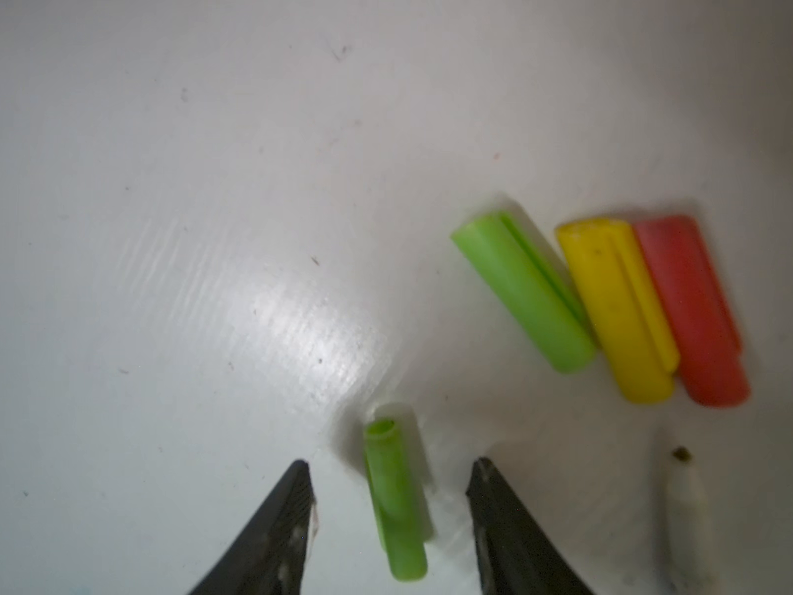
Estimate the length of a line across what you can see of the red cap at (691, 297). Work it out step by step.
Actual size ≈ 4.1 cm
Edges: (666, 217), (726, 407)
Size in pixels = sqrt((726 - 666)^2 + (407 - 217)^2) = 199 px
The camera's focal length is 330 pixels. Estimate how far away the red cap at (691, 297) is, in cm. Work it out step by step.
Distance from the camera = focal length * actual size / size in pixels = 330 * 4.1 / 199 = 6.8 cm
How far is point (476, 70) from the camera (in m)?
0.083
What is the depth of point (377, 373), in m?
0.101
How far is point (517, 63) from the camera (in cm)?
8.1
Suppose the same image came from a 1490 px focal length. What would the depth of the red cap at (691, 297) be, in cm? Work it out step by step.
Distance from the camera = focal length * actual size / size in pixels = 1490 * 4.1 / 199 = 30.7 cm
